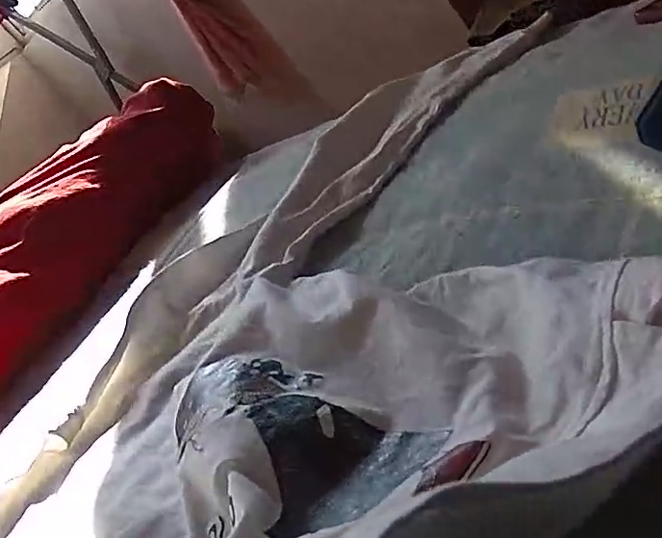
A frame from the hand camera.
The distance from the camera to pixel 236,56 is 214 centimetres.
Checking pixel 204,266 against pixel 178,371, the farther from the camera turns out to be pixel 204,266.
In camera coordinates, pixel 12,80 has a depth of 266 centimetres.
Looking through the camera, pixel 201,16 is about 206 centimetres away.
